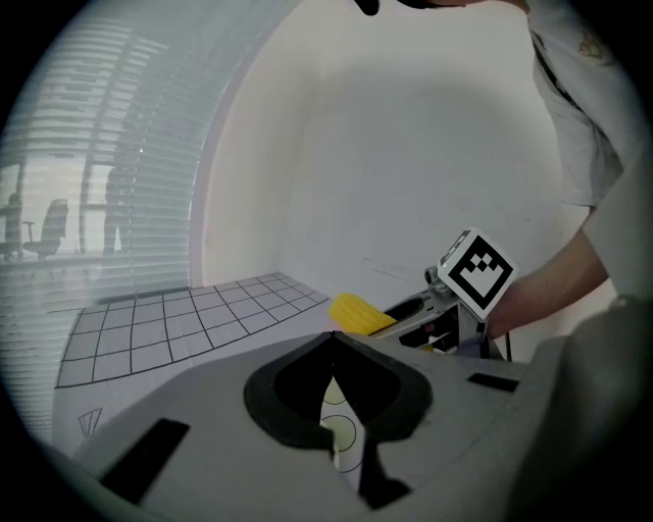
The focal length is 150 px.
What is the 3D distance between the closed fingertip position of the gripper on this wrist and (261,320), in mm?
239

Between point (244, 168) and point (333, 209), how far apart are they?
27.3cm

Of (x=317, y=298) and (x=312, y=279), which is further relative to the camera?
(x=312, y=279)

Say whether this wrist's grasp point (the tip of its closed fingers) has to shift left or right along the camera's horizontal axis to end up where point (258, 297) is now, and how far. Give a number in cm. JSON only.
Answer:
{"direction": "left", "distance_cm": 18.7}

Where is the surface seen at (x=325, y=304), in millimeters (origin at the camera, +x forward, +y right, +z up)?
(408, -7, -123)

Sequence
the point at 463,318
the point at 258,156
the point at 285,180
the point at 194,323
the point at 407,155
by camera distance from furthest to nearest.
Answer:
1. the point at 285,180
2. the point at 258,156
3. the point at 407,155
4. the point at 194,323
5. the point at 463,318

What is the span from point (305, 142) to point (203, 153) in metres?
0.338

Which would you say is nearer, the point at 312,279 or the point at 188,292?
the point at 188,292

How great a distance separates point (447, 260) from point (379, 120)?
0.435 metres

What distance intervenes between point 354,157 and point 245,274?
47.1 cm

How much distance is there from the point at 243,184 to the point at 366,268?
40.2 centimetres

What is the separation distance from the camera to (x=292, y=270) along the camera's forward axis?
527 millimetres

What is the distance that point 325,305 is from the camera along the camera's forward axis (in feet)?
1.329

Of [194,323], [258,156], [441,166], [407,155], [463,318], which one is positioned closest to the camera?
[463,318]

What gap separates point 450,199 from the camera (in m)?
0.270

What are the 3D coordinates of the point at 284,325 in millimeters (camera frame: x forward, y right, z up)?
(290, -89, -135)

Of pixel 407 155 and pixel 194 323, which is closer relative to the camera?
pixel 194 323

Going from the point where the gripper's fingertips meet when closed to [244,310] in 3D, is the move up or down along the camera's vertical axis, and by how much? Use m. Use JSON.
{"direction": "down", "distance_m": 0.059}

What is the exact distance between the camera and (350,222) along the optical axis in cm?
39.9

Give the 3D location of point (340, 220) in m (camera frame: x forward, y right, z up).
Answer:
(0.414, 0.033, 0.106)

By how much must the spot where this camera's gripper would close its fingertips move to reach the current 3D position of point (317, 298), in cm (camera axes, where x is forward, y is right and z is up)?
(32.2, -3.8, -5.9)

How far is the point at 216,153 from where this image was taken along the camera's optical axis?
282 mm

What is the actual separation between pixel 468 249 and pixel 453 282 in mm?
36

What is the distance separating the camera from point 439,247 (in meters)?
0.291

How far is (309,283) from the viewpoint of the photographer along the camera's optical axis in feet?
1.602

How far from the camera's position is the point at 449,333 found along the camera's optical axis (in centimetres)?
12.9

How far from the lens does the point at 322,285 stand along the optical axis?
0.460 meters
